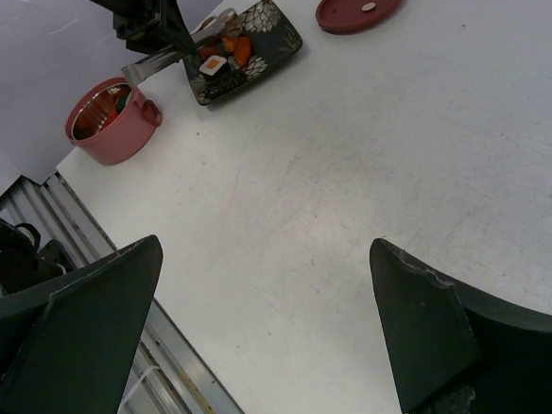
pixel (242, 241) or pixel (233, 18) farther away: pixel (233, 18)
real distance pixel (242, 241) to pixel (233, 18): 45.2 centimetres
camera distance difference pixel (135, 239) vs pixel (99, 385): 43.0 centimetres
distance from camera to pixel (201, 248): 47.6 centimetres
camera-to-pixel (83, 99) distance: 65.8 centimetres
